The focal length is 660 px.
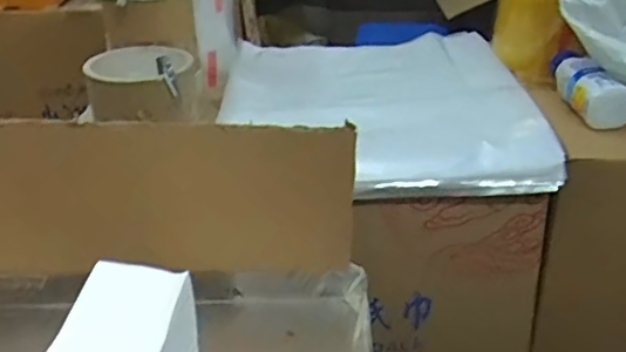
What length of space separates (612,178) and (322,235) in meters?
0.288

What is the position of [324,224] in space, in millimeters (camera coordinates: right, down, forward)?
(9, 39, 529)

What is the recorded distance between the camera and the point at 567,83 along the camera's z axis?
68.5 cm

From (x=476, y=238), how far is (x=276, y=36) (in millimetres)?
2216

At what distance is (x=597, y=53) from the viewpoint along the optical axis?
0.646 m

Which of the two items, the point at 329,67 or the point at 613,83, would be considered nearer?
the point at 613,83

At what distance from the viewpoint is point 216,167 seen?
1.662ft

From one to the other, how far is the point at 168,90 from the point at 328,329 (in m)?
0.256

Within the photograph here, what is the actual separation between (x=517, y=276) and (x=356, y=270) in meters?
0.222

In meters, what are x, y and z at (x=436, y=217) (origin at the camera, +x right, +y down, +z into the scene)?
(0.121, 0.041, 0.638)

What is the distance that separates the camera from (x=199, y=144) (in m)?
0.495

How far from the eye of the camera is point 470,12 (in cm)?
175.2

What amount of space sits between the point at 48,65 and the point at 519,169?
953 millimetres

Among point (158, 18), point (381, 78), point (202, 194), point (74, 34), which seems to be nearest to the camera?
point (202, 194)

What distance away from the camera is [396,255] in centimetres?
66.7

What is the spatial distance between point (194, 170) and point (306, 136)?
0.093m

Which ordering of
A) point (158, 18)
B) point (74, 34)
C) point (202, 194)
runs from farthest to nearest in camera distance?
point (74, 34) > point (158, 18) > point (202, 194)

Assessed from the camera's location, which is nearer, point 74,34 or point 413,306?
point 413,306

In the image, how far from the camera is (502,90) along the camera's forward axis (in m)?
0.693

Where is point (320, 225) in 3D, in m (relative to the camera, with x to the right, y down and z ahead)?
(0.006, 0.040, 0.531)

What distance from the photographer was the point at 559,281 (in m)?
0.679

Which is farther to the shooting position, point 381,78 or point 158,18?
point 381,78

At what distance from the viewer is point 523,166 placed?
603 mm
